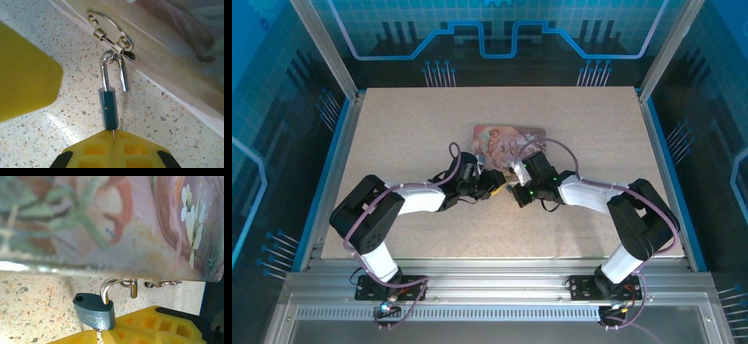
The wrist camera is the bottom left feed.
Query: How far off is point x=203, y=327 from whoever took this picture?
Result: 12.8cm
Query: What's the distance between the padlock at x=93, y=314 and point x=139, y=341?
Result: 3.5cm
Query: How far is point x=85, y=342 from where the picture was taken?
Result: 7.6cm
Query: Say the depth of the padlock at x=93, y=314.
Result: 12.0cm
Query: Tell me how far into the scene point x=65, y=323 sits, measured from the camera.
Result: 14.9cm
